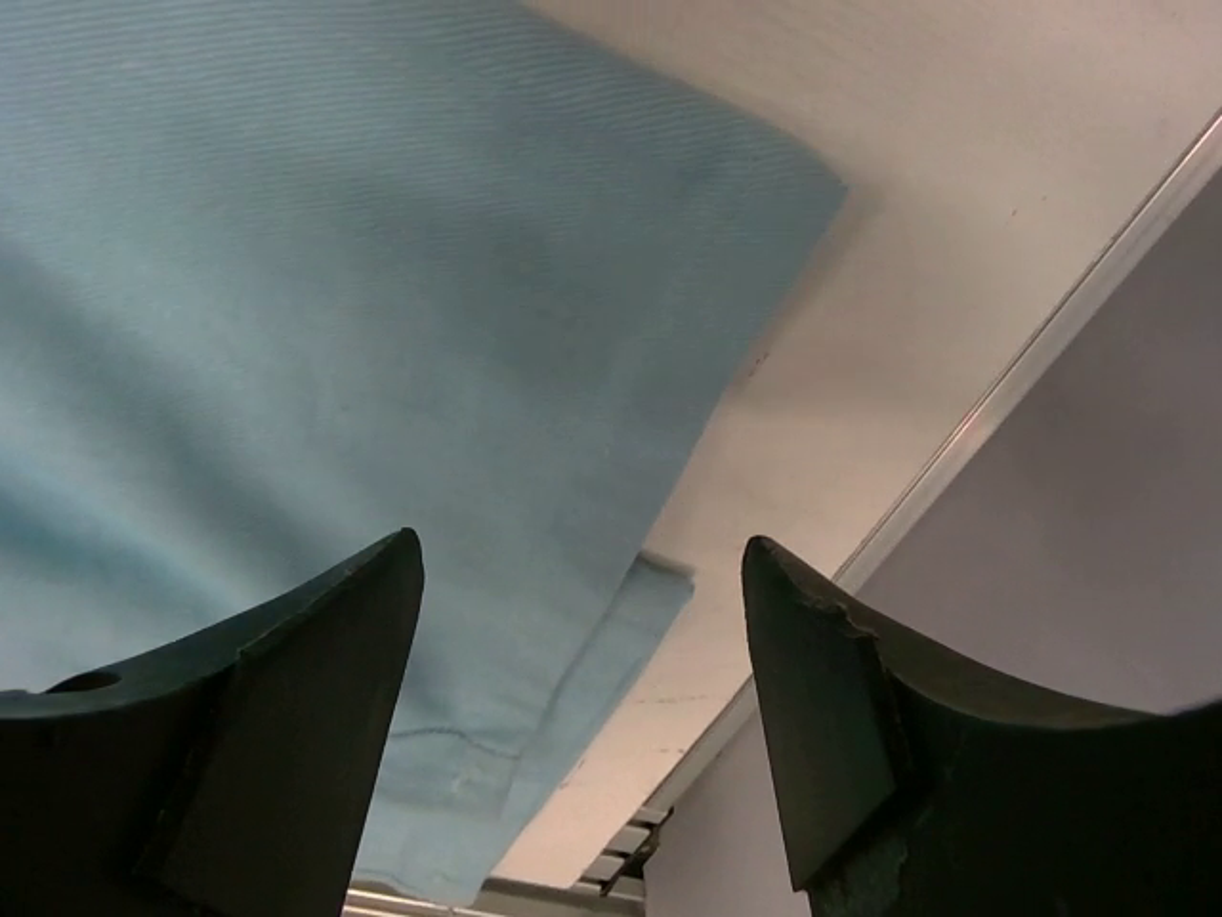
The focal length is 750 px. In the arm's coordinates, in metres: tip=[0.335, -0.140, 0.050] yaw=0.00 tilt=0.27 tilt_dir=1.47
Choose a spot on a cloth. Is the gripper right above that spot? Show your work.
Cloth: at (358, 268)
Spot straight below the gripper: (581, 444)
Gap right in the picture ≈ -0.045 m
Gap up in the picture ≈ 0.045 m
Picture right, in the arm's axes = (cos(yaw), sin(yaw)) = (cos(0.00), sin(0.00)) = (1.000, 0.000)
Picture up, in the arm's axes = (-sin(yaw), cos(yaw)) = (0.000, 1.000)
Move = gap right × picture right + gap up × picture up = -0.045 × (1.000, 0.000) + 0.045 × (0.000, 1.000) = (-0.045, 0.045) m
Goal = tip + move = (0.335, -0.140) + (-0.045, 0.045) = (0.290, -0.095) m
Length of the move = √((-0.045)² + 0.045²) = 0.064 m
Lined up (within 0.02 m)? 0.064 ≥ 0.02, so no
